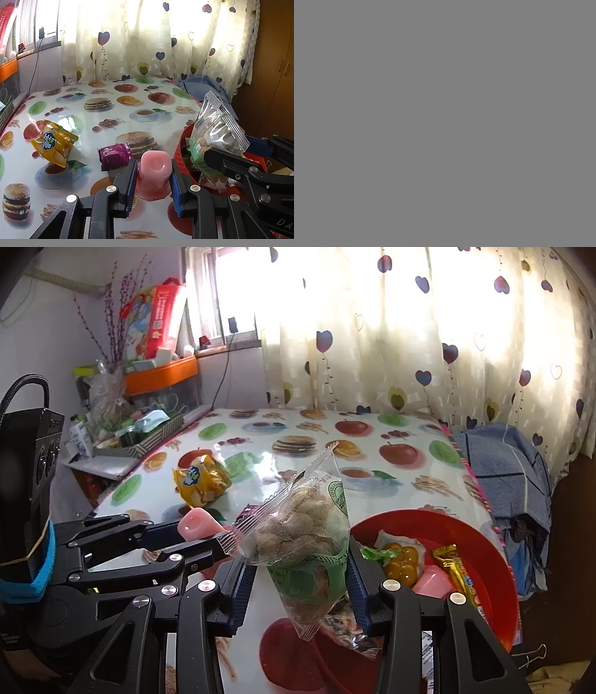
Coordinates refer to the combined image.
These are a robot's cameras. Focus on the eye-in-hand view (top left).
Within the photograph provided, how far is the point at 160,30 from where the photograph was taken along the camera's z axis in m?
0.543

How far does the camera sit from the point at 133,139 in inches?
11.92

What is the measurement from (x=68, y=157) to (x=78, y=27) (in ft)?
1.650

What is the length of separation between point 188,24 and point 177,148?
26.57 inches

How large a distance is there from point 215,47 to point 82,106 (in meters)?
0.845

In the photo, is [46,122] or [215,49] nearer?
[46,122]

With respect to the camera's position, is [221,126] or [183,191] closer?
[183,191]

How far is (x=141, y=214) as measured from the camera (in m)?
0.168

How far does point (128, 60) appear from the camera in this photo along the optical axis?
61.0 centimetres

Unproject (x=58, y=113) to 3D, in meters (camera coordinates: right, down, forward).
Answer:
(-0.278, -0.023, 0.354)

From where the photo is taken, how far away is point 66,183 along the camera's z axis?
189 millimetres

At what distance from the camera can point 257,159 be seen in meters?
0.209

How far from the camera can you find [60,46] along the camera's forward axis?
0.479 metres

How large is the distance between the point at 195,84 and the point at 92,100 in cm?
56.4

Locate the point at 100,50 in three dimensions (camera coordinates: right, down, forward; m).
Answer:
(-0.207, -0.312, 0.512)

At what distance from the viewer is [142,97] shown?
0.481m

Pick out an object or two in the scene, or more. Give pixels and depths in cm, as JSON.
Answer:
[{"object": "food-print cloth", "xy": [100, 114], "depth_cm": 37.0}, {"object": "pink jelly cup", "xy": [155, 172], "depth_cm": 9.2}, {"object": "red bowl", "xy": [179, 144], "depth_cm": 22.6}, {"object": "yellow chip bag", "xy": [54, 144], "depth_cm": 20.8}, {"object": "purple packet", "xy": [114, 158], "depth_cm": 22.0}]

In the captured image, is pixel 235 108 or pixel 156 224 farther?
pixel 235 108
